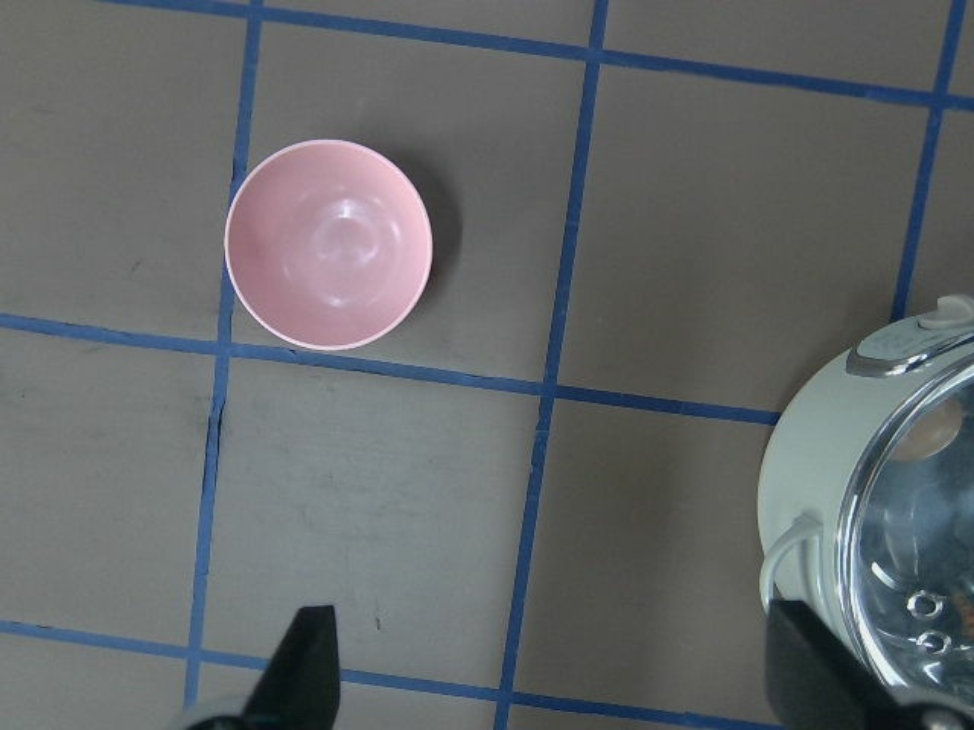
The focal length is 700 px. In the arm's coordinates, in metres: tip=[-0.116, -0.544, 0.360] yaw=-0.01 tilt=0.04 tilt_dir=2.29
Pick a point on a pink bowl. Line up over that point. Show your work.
Pink bowl: at (326, 239)
Where the gripper would land: (520, 406)
Offset right in the image ≈ -0.138 m
Offset up in the image ≈ 0.123 m
Image right, in the arm's axes = (cos(yaw), sin(yaw)) = (cos(-0.01), sin(-0.01)) = (1.000, -0.010)
Image up, in the arm's axes = (-sin(yaw), cos(yaw)) = (0.010, 1.000)
Move = offset right × image right + offset up × image up = -0.138 × (1.000, -0.010) + 0.123 × (0.010, 1.000) = (-0.137, 0.124) m
Target = tip + move = (-0.116, -0.544) + (-0.137, 0.124) = (-0.253, -0.420) m
Length of the move = √((-0.137)² + 0.124²) = 0.185 m
Lined up before the move (within 0.02 m)? 0.185 ≥ 0.02, so no
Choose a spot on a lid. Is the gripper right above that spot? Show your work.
Lid: at (907, 528)
Where the gripper would land: (520, 406)
Offset right in the image ≈ 0.262 m
Offset up in the image ≈ -0.079 m
Image right, in the arm's axes = (cos(yaw), sin(yaw)) = (cos(-0.01), sin(-0.01)) = (1.000, -0.010)
Image up, in the arm's axes = (-sin(yaw), cos(yaw)) = (0.010, 1.000)
Move = offset right × image right + offset up × image up = 0.262 × (1.000, -0.010) + (-0.079) × (0.010, 1.000) = (0.261, -0.082) m
Target = tip + move = (-0.116, -0.544) + (0.261, -0.082) = (0.145, -0.626) m
Length of the move = √(0.261² + (-0.082)²) = 0.274 m
Lined up (within 0.02 m)? 0.274 ≥ 0.02, so no
